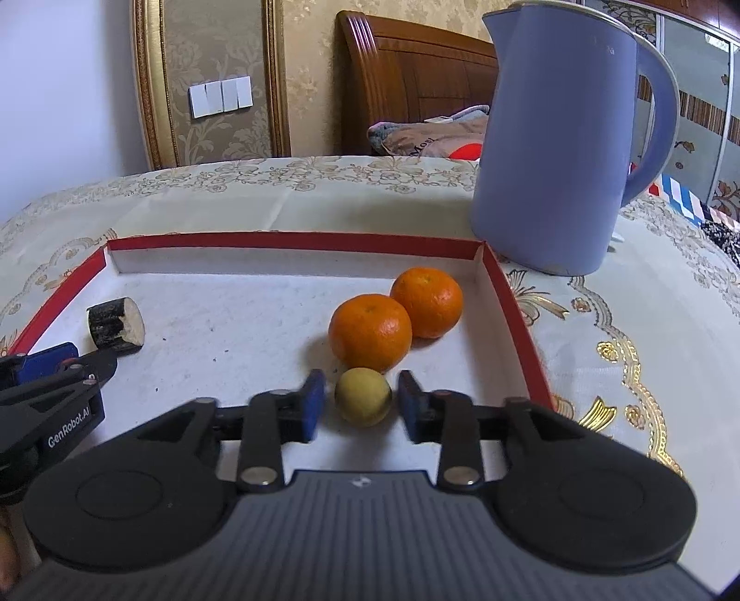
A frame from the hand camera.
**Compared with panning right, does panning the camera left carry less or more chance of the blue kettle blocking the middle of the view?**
Less

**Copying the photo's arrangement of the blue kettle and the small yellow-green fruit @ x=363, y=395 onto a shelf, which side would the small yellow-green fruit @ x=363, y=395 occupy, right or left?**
Left

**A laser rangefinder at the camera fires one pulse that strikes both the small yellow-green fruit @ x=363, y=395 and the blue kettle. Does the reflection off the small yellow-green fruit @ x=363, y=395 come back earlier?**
Yes

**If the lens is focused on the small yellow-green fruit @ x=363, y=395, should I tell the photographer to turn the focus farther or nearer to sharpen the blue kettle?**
Farther

